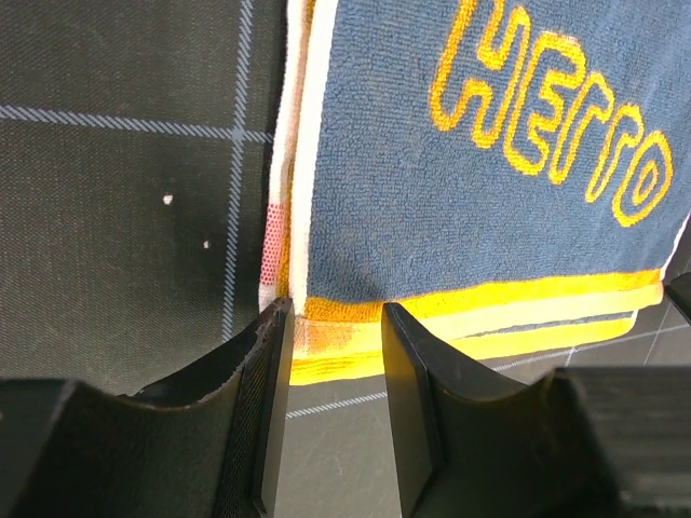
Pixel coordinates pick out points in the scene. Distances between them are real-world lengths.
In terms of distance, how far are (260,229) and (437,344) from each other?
0.227ft

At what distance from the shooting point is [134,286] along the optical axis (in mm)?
127

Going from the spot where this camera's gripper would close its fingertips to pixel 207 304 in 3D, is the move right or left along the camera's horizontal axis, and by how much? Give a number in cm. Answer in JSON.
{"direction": "left", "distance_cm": 4.3}

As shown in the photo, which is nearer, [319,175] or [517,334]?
[319,175]

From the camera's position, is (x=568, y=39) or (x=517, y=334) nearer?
(x=568, y=39)

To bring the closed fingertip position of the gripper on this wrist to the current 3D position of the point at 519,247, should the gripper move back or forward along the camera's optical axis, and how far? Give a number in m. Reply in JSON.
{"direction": "forward", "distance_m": 0.039}

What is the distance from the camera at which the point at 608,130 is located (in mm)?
189

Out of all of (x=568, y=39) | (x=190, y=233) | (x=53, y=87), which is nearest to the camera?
(x=53, y=87)

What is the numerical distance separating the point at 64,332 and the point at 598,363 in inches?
12.00

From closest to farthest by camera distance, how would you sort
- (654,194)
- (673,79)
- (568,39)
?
1. (568,39)
2. (673,79)
3. (654,194)

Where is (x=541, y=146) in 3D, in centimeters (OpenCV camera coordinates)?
(7.9, -4.7, 17.2)

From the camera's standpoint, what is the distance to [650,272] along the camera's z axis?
0.253 meters

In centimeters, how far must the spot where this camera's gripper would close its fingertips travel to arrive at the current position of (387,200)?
4.3

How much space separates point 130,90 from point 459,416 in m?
0.110

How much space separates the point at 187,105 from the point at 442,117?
8.2 cm

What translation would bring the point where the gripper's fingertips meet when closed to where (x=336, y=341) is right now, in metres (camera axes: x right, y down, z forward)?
(0.000, 0.011, 0.008)

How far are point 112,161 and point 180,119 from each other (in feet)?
0.070

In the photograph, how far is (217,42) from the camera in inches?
4.51

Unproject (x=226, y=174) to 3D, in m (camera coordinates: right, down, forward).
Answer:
(-0.036, -0.026, 0.128)

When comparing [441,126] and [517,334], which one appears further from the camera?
[517,334]

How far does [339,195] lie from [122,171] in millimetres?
63

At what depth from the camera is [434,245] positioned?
0.163 m

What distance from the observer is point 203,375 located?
0.085 metres

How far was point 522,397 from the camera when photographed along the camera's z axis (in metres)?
0.041

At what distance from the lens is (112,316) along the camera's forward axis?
0.127m

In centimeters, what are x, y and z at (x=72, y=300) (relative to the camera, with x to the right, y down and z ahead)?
(-7.9, 1.1, 12.0)

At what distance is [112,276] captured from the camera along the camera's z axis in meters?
0.123
